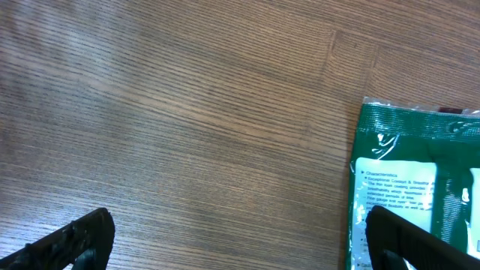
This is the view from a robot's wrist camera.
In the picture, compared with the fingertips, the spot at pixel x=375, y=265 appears lower.
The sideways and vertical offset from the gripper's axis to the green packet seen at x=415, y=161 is 14 cm to the right and 3 cm down.
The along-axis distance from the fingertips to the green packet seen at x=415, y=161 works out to 9 cm.
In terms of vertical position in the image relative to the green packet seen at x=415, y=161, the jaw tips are further down.
